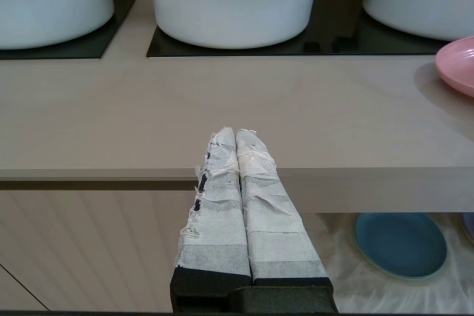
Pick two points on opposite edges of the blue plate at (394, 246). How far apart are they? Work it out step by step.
Real size ≈ 19.2 cm
Opposite edges: (358, 246), (446, 246)
Apparent size = 446 − 358 = 88 px
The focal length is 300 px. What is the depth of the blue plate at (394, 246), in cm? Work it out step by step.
Distance from the camera = focal length × real size ÷ apparent size = 300 × 19.2 ÷ 88 = 65.5 cm
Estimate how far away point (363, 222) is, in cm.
74.0
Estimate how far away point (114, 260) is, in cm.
45.5
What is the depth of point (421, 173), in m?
0.334
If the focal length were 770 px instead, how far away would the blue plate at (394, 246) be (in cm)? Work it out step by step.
Distance from the camera = focal length × real size ÷ apparent size = 770 × 19.2 ÷ 88 = 168.0 cm
